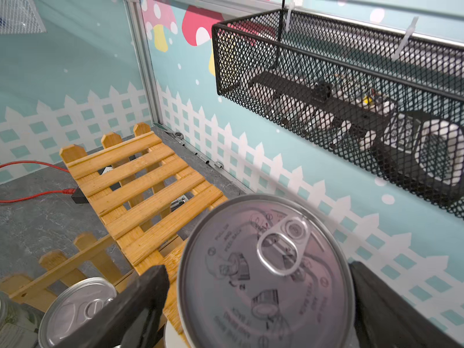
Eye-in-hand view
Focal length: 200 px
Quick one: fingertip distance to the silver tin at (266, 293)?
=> 1.6 centimeters.
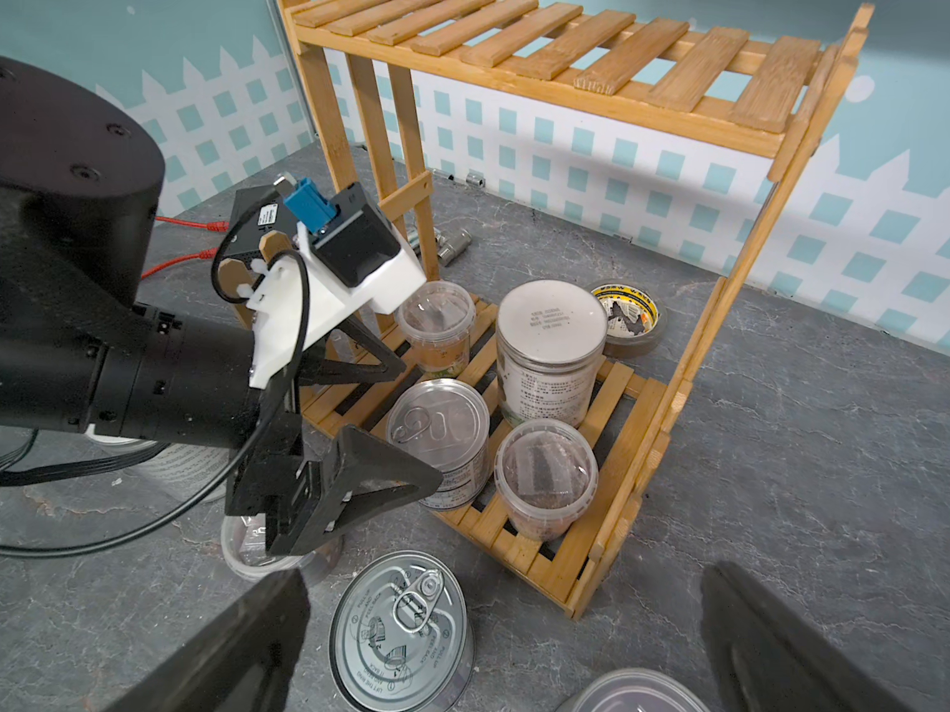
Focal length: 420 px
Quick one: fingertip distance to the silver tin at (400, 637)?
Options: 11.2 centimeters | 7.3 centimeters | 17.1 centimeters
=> 17.1 centimeters
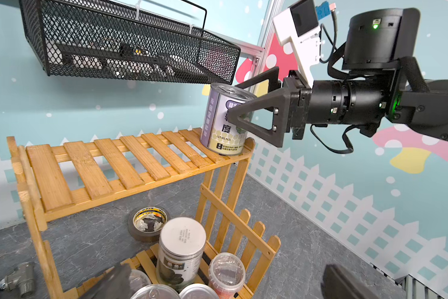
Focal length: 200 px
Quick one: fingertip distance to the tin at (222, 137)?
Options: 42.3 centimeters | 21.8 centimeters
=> 21.8 centimeters
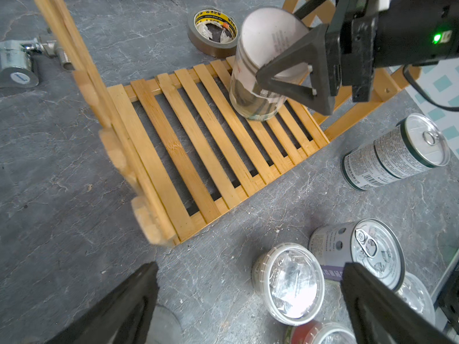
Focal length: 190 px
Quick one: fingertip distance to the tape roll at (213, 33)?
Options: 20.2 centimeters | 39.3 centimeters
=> 39.3 centimeters
